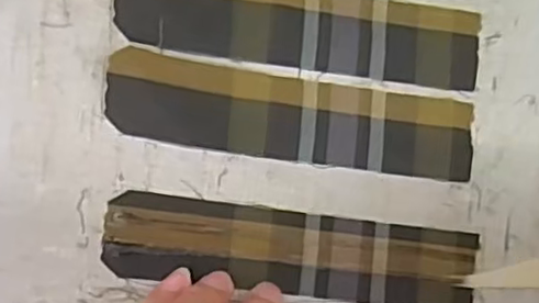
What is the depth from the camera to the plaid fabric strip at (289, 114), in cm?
27.7
